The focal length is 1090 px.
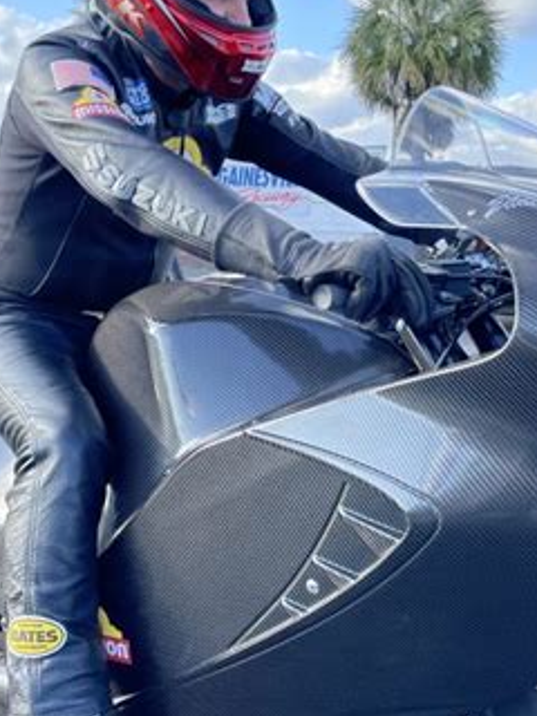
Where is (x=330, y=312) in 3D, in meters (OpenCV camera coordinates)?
(0.11, -0.08, 2.02)

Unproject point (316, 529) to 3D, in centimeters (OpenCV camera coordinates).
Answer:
(9, 33, 206)

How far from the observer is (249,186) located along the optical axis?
26604 mm

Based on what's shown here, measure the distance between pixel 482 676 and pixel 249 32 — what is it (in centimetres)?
147

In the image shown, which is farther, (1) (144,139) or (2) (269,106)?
(2) (269,106)

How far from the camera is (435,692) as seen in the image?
2.08m

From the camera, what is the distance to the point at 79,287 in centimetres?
266

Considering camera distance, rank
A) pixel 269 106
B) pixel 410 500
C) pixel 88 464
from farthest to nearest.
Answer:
pixel 269 106 > pixel 88 464 > pixel 410 500

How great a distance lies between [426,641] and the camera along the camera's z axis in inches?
79.7

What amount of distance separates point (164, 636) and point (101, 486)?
34cm

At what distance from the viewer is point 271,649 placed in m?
2.15

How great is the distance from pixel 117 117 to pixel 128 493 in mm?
780

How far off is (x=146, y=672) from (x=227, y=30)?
55.3 inches

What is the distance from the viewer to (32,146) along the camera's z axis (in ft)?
8.36

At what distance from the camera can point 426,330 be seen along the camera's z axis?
2095mm

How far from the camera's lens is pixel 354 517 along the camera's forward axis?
2008 mm

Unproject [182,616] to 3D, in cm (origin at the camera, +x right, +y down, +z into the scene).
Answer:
(-18, 53, 226)

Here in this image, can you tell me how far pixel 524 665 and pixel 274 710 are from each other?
534 mm

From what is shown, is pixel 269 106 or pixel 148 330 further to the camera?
pixel 269 106

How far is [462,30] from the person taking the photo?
92.5ft

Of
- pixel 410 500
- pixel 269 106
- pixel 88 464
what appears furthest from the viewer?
pixel 269 106

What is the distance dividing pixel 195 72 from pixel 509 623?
140 cm
